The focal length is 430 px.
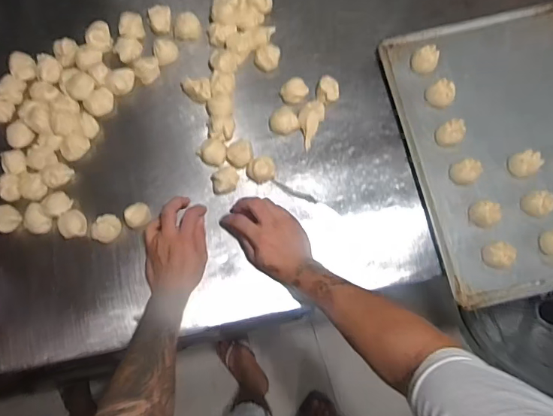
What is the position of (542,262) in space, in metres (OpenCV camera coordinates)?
(0.415, 0.087, 0.699)

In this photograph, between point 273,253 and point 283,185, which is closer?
point 273,253

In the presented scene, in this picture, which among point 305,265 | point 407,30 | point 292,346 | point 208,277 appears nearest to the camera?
point 305,265

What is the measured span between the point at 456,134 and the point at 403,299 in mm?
276

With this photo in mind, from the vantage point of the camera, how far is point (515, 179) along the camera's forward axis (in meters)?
0.716

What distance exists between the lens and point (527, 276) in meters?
0.702

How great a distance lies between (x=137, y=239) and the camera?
0.678 meters

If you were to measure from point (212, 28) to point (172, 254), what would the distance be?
0.398 m

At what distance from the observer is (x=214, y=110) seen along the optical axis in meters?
0.723

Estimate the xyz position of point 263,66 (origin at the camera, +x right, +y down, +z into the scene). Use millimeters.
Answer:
(-24, -241, 740)

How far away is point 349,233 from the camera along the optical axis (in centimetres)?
71.8

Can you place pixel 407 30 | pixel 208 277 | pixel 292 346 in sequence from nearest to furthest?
pixel 208 277
pixel 407 30
pixel 292 346

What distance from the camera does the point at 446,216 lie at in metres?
0.700

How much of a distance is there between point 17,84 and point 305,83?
1.631 feet

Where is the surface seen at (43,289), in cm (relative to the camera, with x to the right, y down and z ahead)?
(-38.1, 13.3, 66.5)

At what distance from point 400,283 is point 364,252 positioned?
0.245ft

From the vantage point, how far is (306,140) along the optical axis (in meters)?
0.732

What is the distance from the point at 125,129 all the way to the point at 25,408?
1104 millimetres

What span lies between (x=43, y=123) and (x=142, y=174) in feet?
0.593

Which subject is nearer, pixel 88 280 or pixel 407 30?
pixel 88 280

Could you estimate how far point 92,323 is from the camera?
65.5 centimetres

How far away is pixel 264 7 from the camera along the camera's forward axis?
2.468 ft

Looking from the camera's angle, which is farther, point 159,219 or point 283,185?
point 283,185
